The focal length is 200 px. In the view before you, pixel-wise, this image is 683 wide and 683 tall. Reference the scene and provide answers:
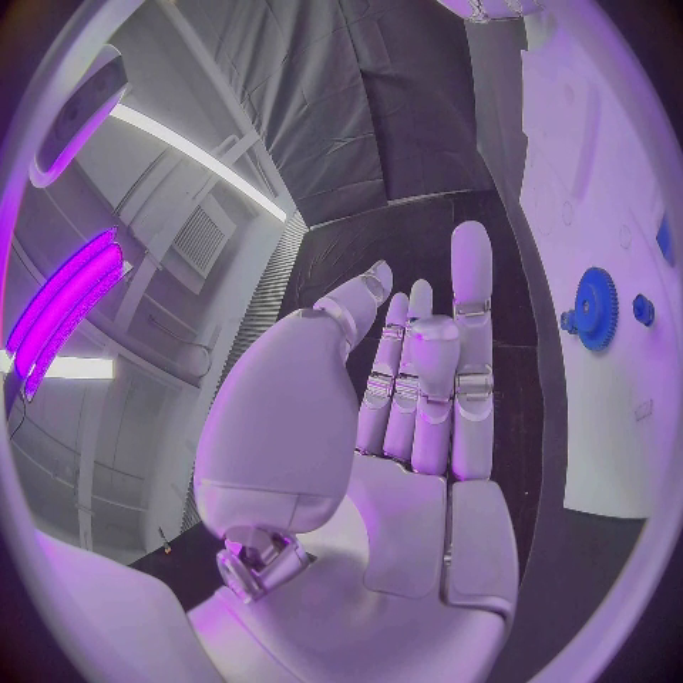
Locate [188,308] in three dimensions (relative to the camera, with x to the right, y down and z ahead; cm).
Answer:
(-139.8, -25.0, 137.0)

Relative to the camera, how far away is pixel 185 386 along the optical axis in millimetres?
1216

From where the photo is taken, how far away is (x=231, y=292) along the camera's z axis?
5.041 feet

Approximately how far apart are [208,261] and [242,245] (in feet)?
1.243

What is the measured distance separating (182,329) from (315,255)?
1276 millimetres

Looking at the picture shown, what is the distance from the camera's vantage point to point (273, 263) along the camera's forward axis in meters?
1.389

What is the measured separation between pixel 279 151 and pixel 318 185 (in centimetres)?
30.9

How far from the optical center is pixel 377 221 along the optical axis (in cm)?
107.6

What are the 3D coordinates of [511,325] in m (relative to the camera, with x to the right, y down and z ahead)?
(0.665, -0.058, 0.609)

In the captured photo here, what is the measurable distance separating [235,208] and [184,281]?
80.7cm

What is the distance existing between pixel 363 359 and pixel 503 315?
61.3 centimetres

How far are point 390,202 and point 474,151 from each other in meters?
0.573

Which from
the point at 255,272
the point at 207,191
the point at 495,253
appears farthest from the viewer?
the point at 255,272

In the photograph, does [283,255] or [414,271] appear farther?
[283,255]

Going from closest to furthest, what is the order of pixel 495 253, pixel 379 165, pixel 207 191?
1. pixel 495 253
2. pixel 379 165
3. pixel 207 191

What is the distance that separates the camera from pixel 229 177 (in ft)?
3.588

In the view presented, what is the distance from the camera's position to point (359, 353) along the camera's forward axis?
2.729 feet

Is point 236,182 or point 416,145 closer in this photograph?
point 416,145

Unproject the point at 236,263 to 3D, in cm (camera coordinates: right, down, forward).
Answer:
(-105.1, -61.2, 163.0)

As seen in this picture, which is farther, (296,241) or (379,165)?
(296,241)

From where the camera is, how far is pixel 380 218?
1076 mm

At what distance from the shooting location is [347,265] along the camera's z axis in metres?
1.041

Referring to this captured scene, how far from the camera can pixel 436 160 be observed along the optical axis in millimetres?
832
